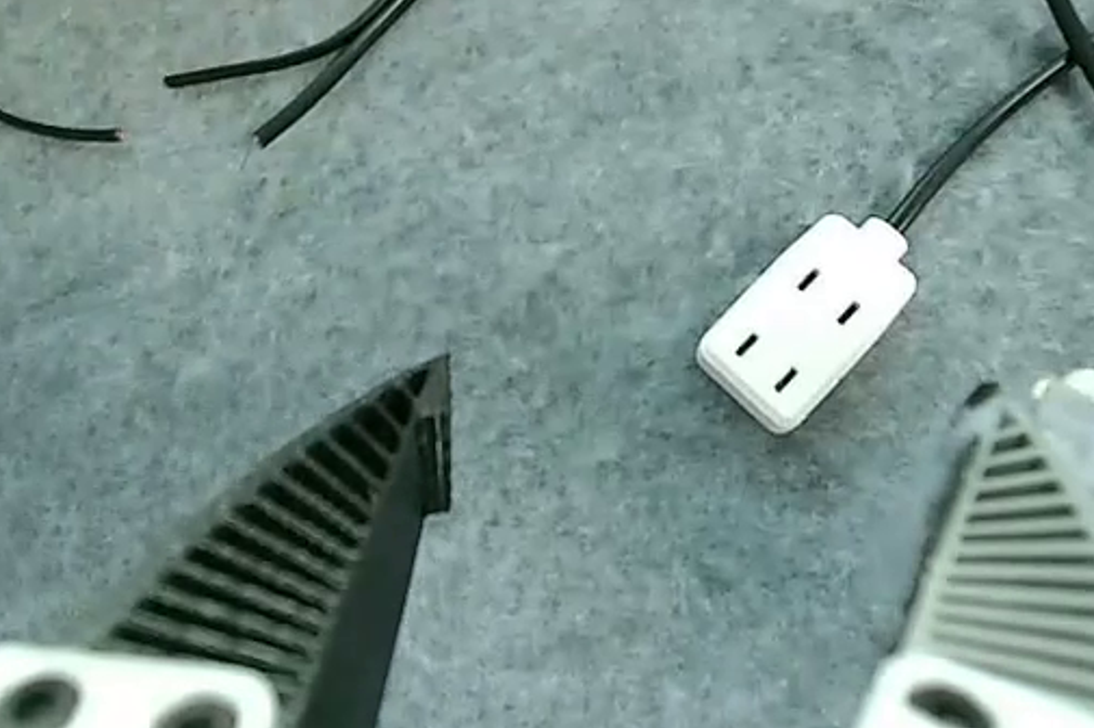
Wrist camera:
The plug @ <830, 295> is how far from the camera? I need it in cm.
23.0 cm or so.

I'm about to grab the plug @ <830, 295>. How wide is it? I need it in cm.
Just about 2.9 cm.

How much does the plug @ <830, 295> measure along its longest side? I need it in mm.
It comes to about 56 mm.

